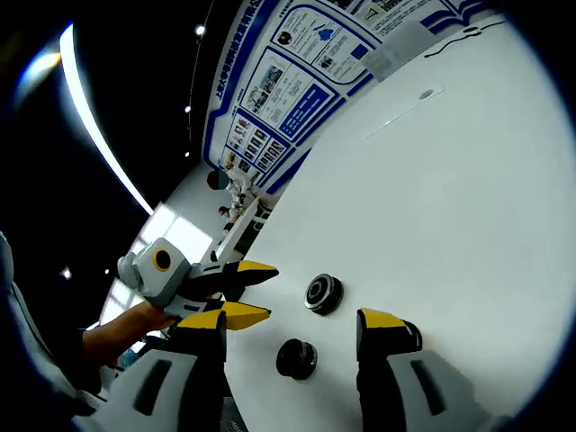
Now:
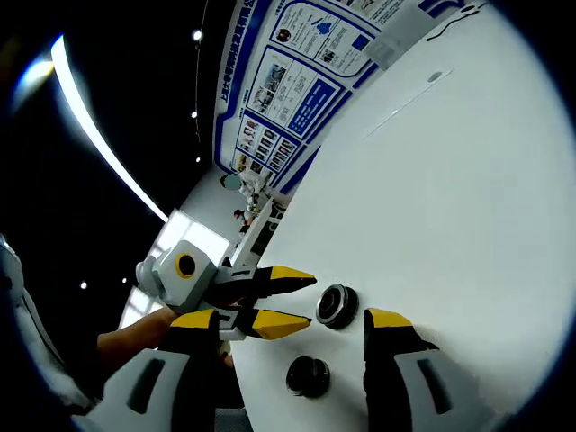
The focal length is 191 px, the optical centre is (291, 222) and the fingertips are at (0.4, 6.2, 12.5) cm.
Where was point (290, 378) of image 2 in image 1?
[280, 359]
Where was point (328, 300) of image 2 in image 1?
[316, 287]
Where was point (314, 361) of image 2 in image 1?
[303, 344]
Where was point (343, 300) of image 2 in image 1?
[329, 289]
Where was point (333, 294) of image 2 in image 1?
[320, 283]
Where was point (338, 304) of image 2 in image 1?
[325, 292]
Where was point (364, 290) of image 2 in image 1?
[349, 281]
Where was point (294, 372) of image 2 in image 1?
[284, 353]
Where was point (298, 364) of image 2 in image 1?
[288, 347]
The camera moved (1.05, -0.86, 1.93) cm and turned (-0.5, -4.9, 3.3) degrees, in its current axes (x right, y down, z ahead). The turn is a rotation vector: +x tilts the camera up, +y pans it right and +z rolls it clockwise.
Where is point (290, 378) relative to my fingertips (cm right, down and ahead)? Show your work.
Same point in image 1: (280, 359)
Lens distortion: too large to triangulate
Depth ≈ 13.1 cm
Right of the camera ≈ -0.1 cm
Down from the camera ≈ 14.2 cm
Offset = (right, down, depth) − fingertips = (-0.1, 14.2, 13.1) − (0.4, 6.2, 12.5) = (-0.5, 8.0, 0.6) cm
Between the fingers? no
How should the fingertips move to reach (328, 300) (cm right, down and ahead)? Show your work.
Same point in image 1: (316, 287)
Lens distortion: too large to triangulate
Depth ≈ 16.5 cm
Right of the camera ≈ 3.5 cm
Down from the camera ≈ 7.2 cm
Offset = (right, down, depth) − fingertips = (3.5, 7.2, 16.5) − (0.4, 6.2, 12.5) = (3.1, 1.0, 4.0) cm
Between the fingers? no
